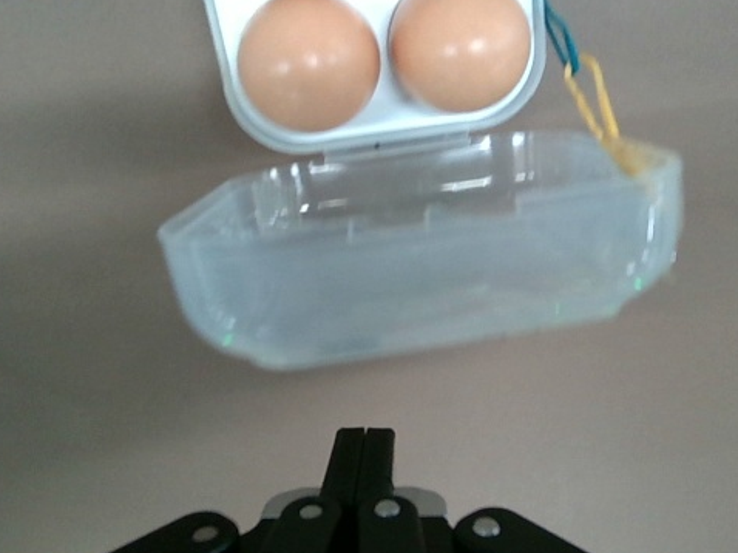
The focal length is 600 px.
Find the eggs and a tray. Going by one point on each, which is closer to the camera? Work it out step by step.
Eggs: pixel (309, 59), depth ≈ 16.8 cm
Tray: pixel (385, 138), depth ≈ 19.1 cm
Comparison: 16.8 < 19.1
Answer: eggs
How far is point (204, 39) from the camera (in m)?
0.213
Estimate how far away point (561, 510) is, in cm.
31.7
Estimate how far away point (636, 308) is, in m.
0.274
